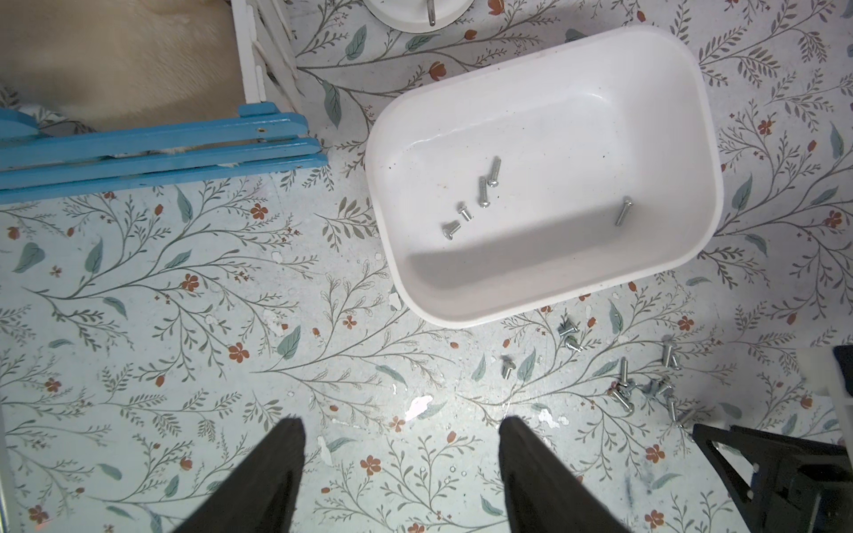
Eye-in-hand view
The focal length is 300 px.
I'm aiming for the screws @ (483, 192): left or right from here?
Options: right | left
right
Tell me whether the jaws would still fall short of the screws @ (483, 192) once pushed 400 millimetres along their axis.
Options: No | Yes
No
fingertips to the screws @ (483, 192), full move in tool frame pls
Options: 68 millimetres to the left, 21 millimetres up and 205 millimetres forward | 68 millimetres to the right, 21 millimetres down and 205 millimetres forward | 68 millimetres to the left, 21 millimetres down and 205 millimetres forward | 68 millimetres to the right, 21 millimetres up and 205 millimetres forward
68 millimetres to the right, 21 millimetres up and 205 millimetres forward
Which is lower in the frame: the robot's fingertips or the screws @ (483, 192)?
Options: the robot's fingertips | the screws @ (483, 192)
the robot's fingertips
